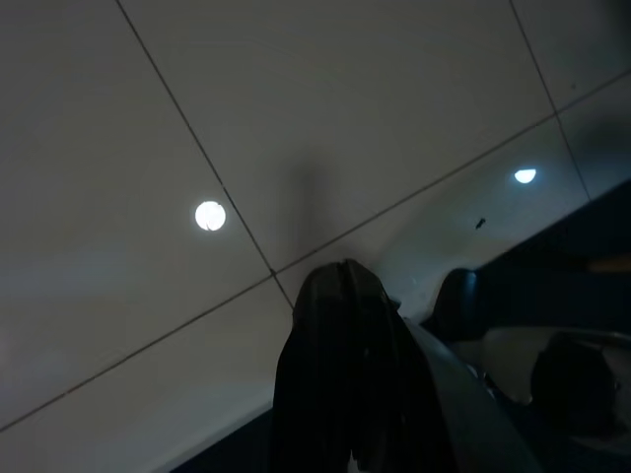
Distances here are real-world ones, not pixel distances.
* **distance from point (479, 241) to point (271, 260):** 0.37 metres
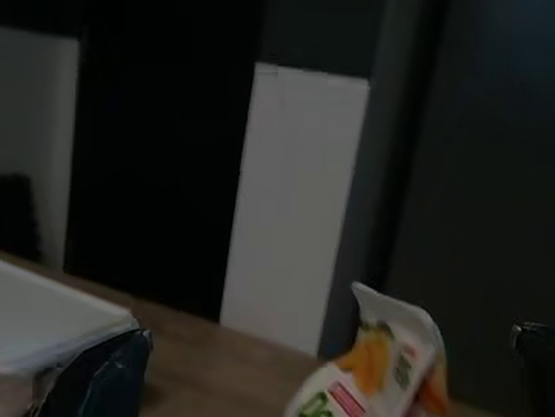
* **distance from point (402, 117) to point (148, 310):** 0.41 metres
